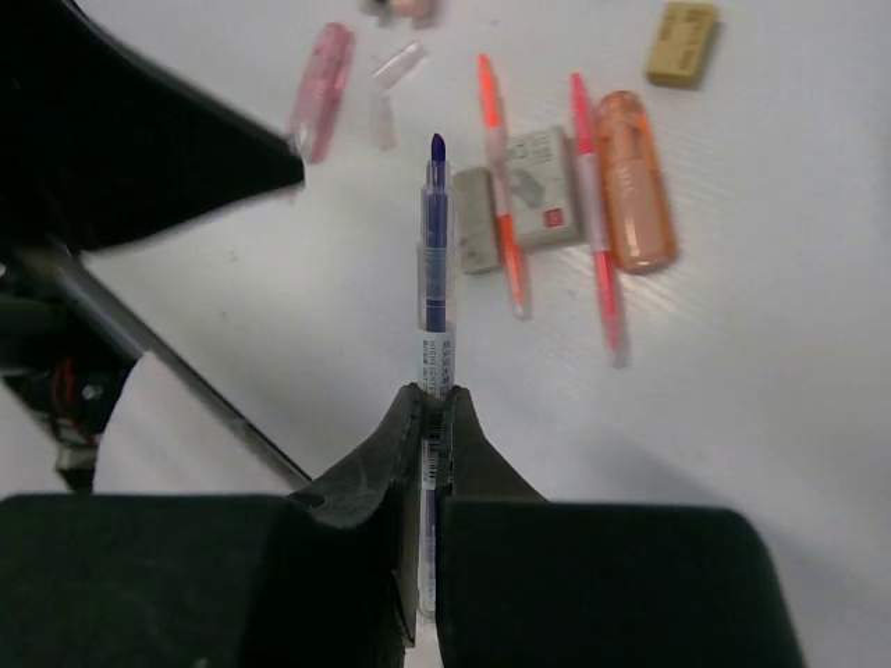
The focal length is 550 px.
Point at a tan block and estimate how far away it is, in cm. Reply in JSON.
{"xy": [682, 42], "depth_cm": 23.9}
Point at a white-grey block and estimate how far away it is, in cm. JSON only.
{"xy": [536, 188], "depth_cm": 26.0}
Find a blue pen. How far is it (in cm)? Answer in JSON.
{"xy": [436, 265], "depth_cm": 12.6}
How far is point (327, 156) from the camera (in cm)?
34.0
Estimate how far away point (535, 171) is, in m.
0.262
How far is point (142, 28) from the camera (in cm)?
43.4
